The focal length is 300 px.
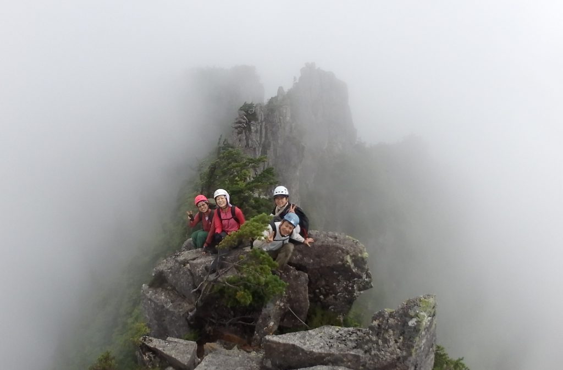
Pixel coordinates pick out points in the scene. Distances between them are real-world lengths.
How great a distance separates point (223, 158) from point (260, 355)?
16.4 m

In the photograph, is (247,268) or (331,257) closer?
(247,268)

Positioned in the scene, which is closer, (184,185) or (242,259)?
(242,259)

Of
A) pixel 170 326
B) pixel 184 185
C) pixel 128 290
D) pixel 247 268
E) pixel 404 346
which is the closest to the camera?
pixel 404 346

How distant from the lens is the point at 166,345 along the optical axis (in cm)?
838

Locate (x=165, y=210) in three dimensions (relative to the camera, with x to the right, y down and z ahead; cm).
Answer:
(-2583, 574, 6756)

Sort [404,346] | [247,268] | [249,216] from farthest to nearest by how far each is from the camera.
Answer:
[249,216]
[247,268]
[404,346]

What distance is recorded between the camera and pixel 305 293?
952cm

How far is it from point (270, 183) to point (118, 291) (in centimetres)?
4636

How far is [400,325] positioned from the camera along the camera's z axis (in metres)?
5.95

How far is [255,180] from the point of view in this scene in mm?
19422

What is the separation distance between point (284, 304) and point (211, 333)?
8.19 feet

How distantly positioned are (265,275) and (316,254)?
9.58 ft

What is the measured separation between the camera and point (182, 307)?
9.95m

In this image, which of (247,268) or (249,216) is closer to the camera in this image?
(247,268)

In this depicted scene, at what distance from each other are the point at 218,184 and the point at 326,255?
12.4m

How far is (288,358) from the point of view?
6605 millimetres

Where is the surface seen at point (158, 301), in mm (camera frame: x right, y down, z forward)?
(-4176, 3942, 10336)

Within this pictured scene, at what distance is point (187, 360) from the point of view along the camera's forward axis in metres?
7.71

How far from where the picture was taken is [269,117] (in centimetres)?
7719

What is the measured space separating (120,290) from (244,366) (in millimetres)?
53188

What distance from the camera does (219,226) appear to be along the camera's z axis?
969cm

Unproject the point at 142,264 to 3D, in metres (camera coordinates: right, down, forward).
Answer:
(-23.21, 13.28, 50.66)
